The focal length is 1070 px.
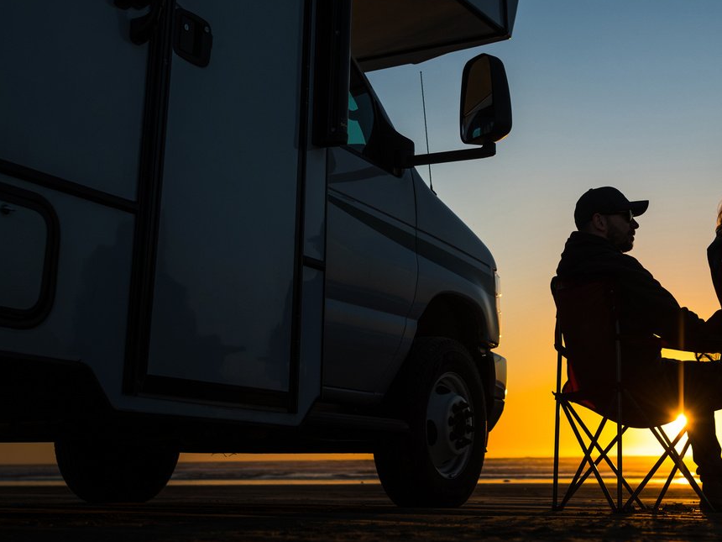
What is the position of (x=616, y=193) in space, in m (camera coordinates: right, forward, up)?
(1.20, 4.94, 0.36)

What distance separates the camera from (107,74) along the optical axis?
120 inches

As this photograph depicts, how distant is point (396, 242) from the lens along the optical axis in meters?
4.68

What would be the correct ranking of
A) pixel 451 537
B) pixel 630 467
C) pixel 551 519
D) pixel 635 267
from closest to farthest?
pixel 451 537 → pixel 551 519 → pixel 635 267 → pixel 630 467

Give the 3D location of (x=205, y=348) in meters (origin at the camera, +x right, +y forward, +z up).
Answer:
(-0.47, 3.39, -0.24)

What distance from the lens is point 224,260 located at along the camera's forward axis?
3.48 metres

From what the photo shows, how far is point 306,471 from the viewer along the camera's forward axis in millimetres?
23395

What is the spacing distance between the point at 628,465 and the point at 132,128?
3192cm

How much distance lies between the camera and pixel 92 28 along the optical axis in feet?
9.83

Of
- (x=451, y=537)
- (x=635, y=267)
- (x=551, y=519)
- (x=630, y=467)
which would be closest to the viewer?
(x=451, y=537)

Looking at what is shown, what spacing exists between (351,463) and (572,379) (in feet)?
96.3

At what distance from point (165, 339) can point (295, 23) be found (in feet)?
4.25

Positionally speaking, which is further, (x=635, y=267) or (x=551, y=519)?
(x=635, y=267)

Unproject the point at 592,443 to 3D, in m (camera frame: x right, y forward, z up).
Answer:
(1.05, 4.81, -0.78)

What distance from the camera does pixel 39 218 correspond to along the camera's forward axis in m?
2.82

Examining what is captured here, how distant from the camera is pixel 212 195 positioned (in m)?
3.43

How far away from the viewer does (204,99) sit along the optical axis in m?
3.41

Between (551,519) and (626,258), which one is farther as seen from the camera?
(626,258)

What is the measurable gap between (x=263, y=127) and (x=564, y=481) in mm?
15019

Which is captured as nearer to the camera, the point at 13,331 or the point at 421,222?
the point at 13,331

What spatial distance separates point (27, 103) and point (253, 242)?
3.30 feet

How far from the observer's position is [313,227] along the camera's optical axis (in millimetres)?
3934

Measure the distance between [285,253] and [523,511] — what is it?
5.23 ft
